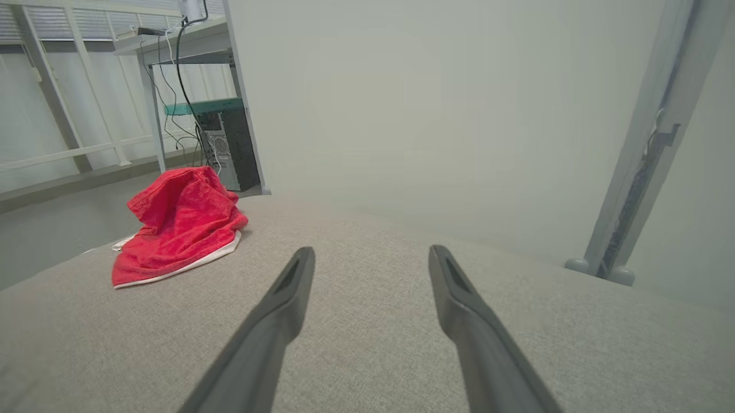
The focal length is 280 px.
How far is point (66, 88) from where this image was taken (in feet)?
4.562

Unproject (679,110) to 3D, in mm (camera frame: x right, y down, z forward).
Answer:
(469, -180, 403)

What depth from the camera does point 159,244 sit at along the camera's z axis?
0.356m

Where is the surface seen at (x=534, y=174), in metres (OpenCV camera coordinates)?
(0.316, -0.105, 0.534)

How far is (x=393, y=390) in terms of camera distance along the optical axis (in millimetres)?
188

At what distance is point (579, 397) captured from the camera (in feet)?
0.584

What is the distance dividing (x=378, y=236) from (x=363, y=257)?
63mm

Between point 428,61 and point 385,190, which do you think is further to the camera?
point 385,190

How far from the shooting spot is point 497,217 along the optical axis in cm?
59.8

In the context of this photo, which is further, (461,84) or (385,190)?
(385,190)

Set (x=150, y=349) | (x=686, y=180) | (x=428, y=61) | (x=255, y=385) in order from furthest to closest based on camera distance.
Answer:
(x=428, y=61)
(x=686, y=180)
(x=150, y=349)
(x=255, y=385)

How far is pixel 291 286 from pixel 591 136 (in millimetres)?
579

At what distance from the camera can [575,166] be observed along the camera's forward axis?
19.48 inches

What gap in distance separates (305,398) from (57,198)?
2028 mm

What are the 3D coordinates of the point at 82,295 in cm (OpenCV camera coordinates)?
(-33.3, 7.7, 31.8)

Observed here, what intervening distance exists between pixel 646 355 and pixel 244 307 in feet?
1.102

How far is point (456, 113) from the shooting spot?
0.569 m

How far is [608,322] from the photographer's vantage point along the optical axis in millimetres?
239

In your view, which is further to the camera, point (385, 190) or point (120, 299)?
point (385, 190)

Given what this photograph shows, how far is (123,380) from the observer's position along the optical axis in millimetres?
211

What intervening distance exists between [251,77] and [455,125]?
620 mm

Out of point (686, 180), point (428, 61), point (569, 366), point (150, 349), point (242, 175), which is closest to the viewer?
point (569, 366)

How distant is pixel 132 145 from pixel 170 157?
25.5 cm
